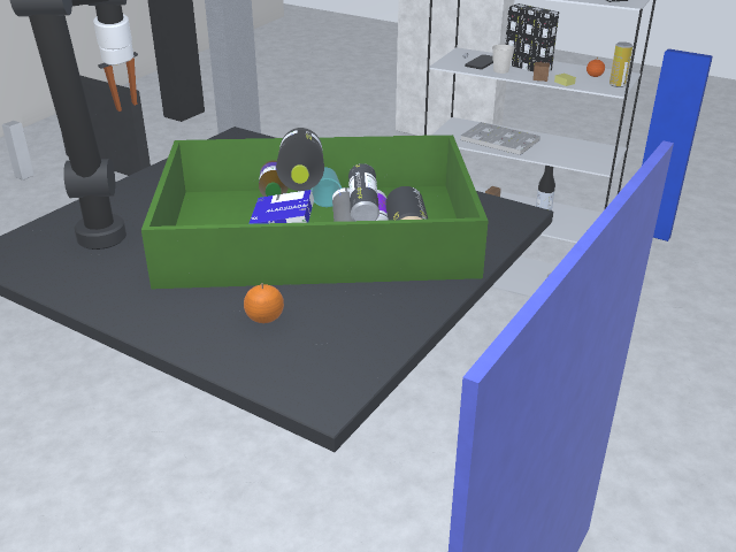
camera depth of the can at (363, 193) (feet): 4.8
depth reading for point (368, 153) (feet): 5.7
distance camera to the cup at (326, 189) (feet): 5.7
